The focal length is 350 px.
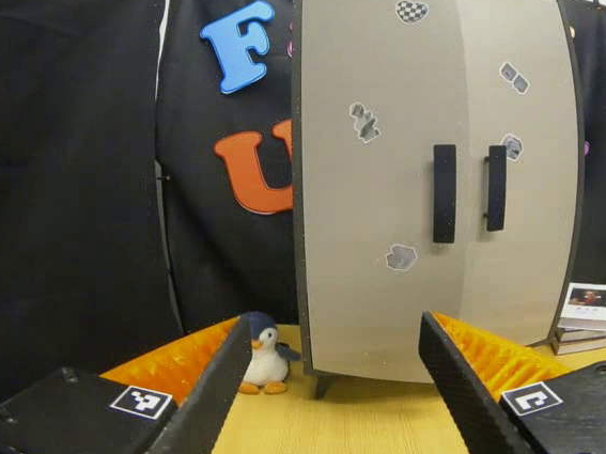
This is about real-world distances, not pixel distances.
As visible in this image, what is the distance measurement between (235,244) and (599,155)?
1388mm

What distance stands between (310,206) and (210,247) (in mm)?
771

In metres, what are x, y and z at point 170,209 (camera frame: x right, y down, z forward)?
(-0.482, -0.056, 1.178)

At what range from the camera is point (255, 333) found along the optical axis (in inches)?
27.53

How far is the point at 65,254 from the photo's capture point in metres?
0.784

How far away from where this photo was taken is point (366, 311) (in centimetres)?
51.9

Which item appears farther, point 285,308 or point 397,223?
point 285,308

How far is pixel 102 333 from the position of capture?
0.898 metres

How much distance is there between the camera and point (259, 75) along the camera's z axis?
1051 mm

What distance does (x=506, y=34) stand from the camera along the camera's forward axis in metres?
0.348

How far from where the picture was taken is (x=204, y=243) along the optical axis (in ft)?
3.920

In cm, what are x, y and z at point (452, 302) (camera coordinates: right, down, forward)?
(20.7, 13.0, 44.4)

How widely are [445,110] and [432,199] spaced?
0.129 meters

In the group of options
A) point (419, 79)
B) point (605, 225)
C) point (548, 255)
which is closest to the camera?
point (419, 79)

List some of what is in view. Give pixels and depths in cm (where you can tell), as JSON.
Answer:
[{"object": "light wood table", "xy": [347, 453]}, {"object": "small toy penguin", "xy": [267, 351], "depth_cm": 72.8}, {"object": "shoe cabinet", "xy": [438, 153], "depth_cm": 38.2}]

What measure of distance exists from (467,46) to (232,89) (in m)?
0.900

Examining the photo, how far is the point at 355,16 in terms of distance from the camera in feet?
1.275

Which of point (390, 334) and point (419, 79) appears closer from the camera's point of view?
point (419, 79)
